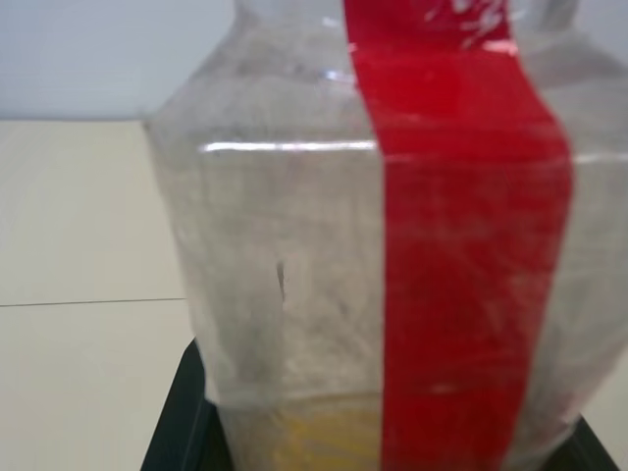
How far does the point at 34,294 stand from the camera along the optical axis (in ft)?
0.808

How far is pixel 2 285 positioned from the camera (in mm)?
254

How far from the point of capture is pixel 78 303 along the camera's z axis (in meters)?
0.240

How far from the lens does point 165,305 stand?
0.238 metres

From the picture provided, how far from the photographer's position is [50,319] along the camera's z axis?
0.228 metres

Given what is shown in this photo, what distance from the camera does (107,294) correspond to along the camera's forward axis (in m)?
0.247

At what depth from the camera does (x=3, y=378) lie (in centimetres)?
19.2

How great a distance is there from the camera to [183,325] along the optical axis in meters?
0.223

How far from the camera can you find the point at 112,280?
0.259m

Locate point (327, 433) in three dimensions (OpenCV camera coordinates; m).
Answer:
(0.002, 0.035, 0.069)
